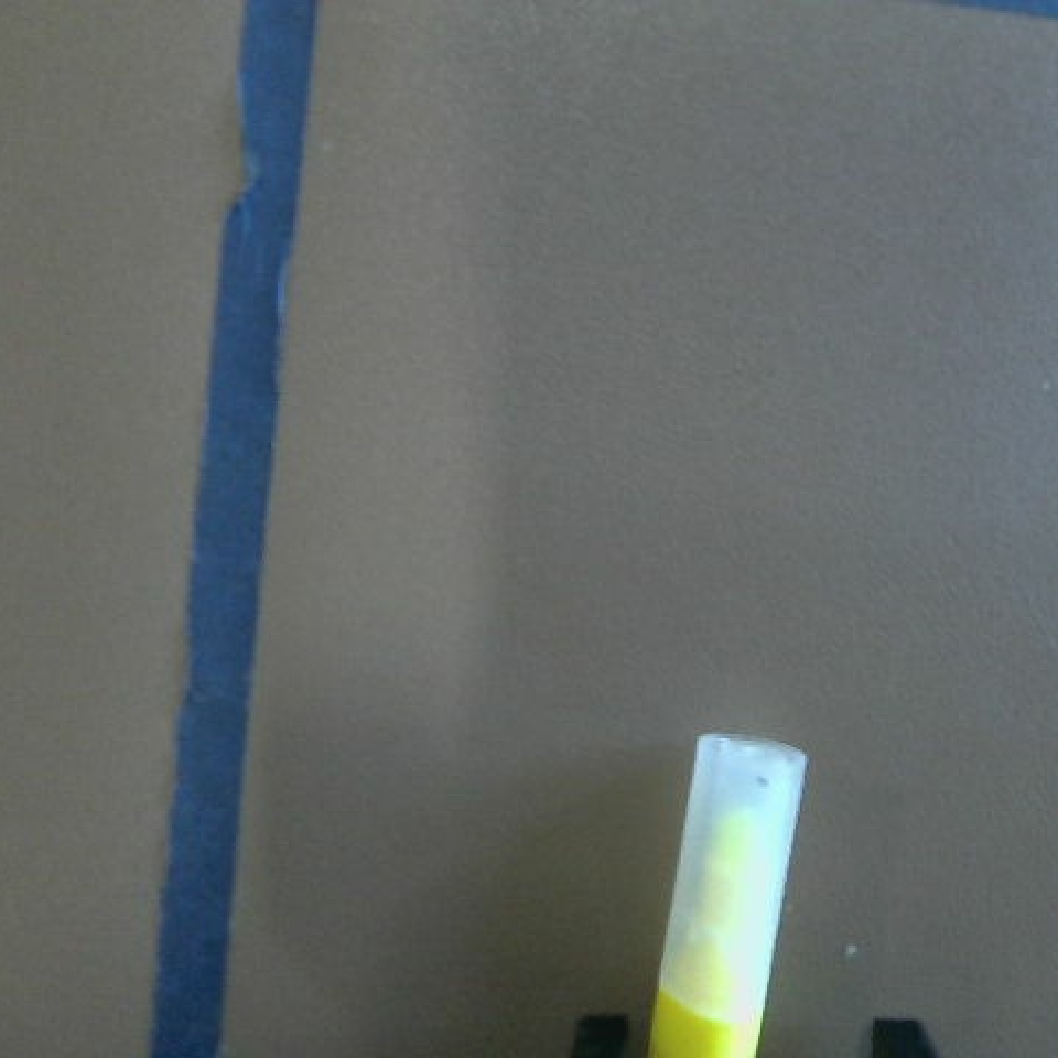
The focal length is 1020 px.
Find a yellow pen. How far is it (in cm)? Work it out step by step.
Location: (743, 794)
Endpoints: (675, 892), (779, 910)
Size in the image = sqrt((779 - 675)^2 + (910 - 892)^2) = 106 px
Real size ≈ 1.5 cm
Distance = focal length * real size / size in the image = 1020 * 1.5 / 106 = 14.4 cm
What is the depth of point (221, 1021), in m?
0.149
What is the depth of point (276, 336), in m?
0.146
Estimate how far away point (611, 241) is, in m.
0.148
